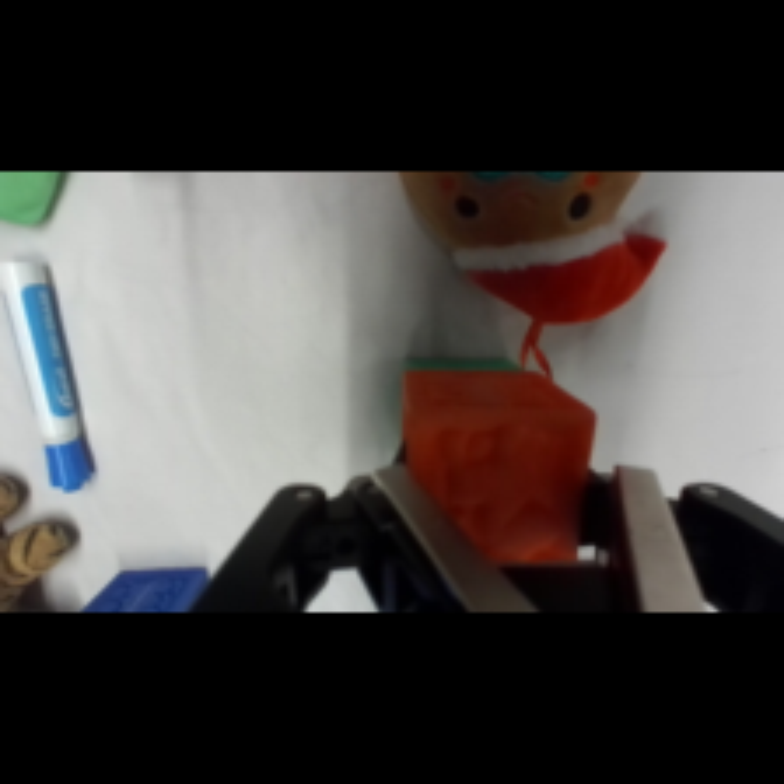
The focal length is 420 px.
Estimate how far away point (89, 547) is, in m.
0.261
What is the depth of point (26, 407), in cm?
24.0
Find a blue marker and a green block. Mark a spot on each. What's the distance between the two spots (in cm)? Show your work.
Blue marker: at (29, 288), depth ≈ 21.0 cm
Green block: at (26, 197), depth ≈ 20.0 cm
Gap in the image plane ≈ 4.1 cm
Depth gap = 21.0 − 20.0 = 1.0 cm
Distance = √(gap in the image plane² + depth gap²) = √(4.1² + 1.0²) = 4.2 cm
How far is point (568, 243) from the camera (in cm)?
15.4
